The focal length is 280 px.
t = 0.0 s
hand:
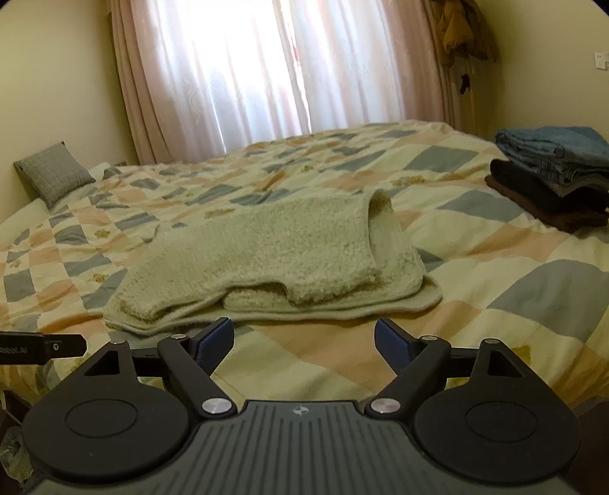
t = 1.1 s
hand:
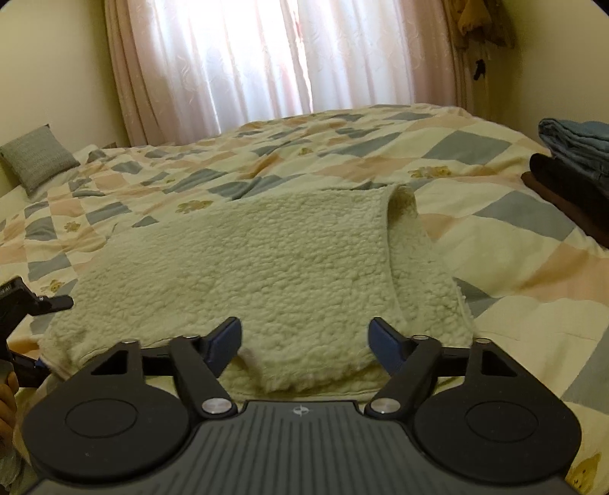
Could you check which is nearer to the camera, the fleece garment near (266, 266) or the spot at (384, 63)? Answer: the fleece garment near (266, 266)
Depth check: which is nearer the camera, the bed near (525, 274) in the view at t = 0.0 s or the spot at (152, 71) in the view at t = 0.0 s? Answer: the bed near (525, 274) in the view at t = 0.0 s
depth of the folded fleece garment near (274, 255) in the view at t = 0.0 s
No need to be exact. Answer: 37 cm
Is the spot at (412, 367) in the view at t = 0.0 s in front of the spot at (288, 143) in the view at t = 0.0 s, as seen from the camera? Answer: yep
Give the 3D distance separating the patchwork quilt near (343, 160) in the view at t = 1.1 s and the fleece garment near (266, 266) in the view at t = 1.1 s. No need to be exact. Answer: 44 cm
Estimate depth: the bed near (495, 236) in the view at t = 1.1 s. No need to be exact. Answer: 29 cm
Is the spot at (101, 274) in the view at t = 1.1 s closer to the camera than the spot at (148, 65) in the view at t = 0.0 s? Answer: yep
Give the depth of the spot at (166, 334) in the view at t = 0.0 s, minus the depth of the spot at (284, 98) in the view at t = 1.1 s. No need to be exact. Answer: -142 cm
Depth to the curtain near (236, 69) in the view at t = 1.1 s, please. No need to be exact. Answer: 161 cm
